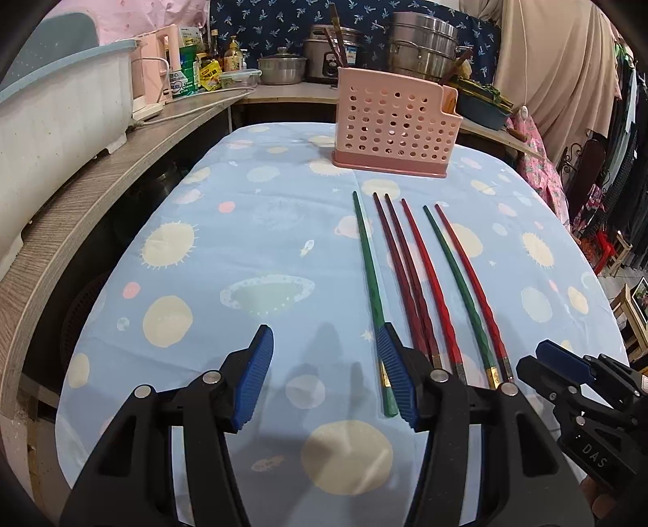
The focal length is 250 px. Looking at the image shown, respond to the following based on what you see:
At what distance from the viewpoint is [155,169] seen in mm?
436

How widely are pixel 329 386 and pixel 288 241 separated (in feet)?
0.447

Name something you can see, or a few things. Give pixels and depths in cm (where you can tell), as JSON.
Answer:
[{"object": "bench", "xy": [251, 226], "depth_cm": 24.2}, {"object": "grey wood-grain counter", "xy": [101, 182]}]

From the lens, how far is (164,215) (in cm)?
25.2

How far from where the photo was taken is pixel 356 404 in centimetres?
13.8

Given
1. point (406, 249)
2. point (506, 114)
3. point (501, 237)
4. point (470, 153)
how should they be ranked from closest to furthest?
point (406, 249) < point (501, 237) < point (470, 153) < point (506, 114)

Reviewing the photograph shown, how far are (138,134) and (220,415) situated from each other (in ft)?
1.555

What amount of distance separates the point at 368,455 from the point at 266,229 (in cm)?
21.2

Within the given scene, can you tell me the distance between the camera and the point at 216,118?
0.535 m

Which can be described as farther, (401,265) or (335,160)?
(335,160)

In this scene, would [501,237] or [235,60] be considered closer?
[501,237]

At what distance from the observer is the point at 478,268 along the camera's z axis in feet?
0.726

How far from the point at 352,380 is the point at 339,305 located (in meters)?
0.059

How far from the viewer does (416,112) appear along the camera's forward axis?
0.905 feet

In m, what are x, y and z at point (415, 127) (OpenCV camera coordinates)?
(0.125, -0.187, 0.292)

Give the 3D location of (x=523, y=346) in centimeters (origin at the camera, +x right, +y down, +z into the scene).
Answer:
(17.8, 7.5, 16.1)

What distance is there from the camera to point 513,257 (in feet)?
0.775

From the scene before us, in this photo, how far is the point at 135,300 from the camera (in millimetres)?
173
